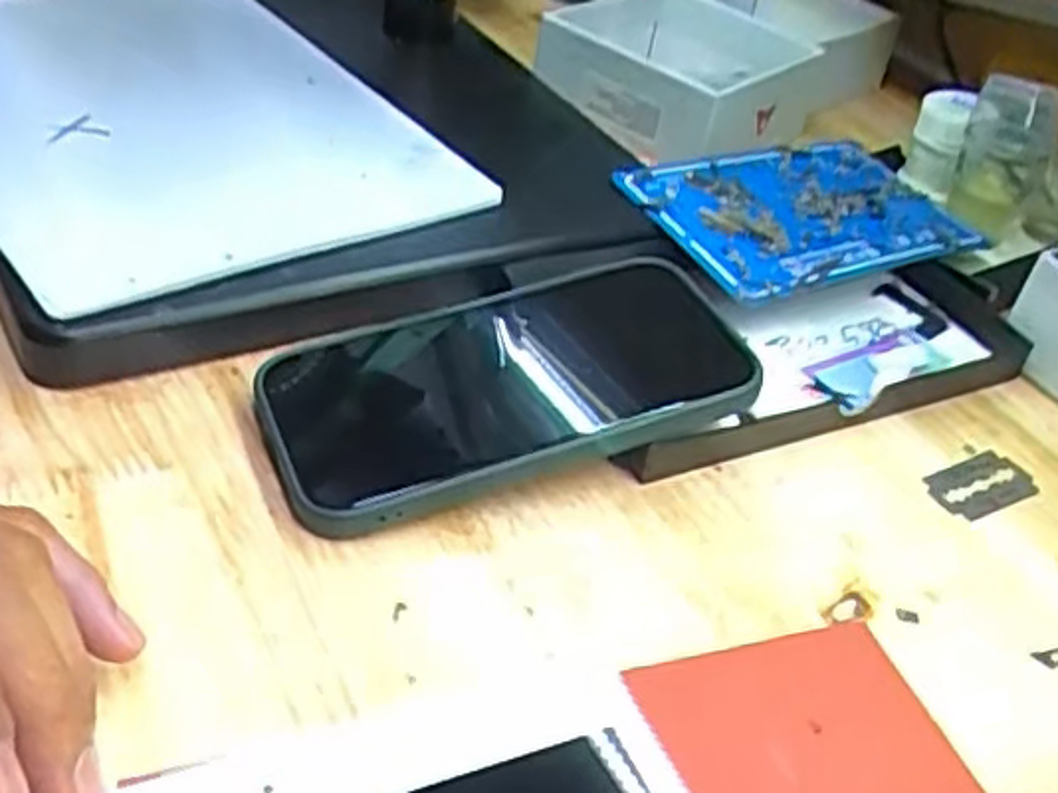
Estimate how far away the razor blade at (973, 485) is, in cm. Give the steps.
Edges: (937, 503), (1021, 467)
Actual size ≈ 3.0 cm
Apparent size = √((1021 - 937)² + (503 - 467)²) = 91 px
Focal length ≈ 1120 px
Distance = focal length × actual size / apparent size = 1120 × 3.0 / 91 = 36.9 cm
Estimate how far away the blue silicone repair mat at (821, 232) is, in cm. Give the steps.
Edges: (612, 175), (983, 244)
Actual size ≈ 15.5 cm
Apparent size = √((983 - 612)² + (244 - 175)²) = 377 px
Distance = focal length × actual size / apparent size = 1120 × 15.5 / 377 = 46.0 cm
